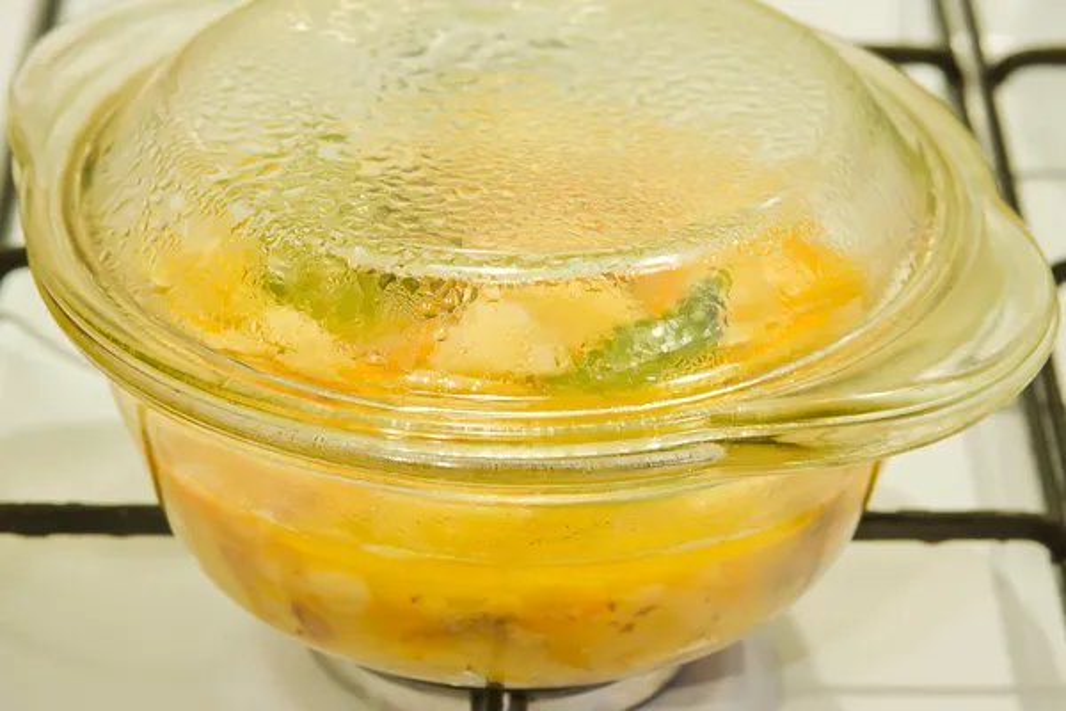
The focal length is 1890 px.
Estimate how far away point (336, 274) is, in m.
0.45
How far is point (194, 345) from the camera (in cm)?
45.4
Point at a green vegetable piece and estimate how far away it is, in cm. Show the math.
Position in the image: (658, 340)
Edge pixels: (567, 383), (727, 294)
Apparent size = sqrt((727 - 567)^2 + (383 - 294)^2) = 183 px
Real size ≈ 4.4 cm
Distance from the camera = focal length * real size / apparent size = 1890 * 4.4 / 183 = 45.4 cm
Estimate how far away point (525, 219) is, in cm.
46.3
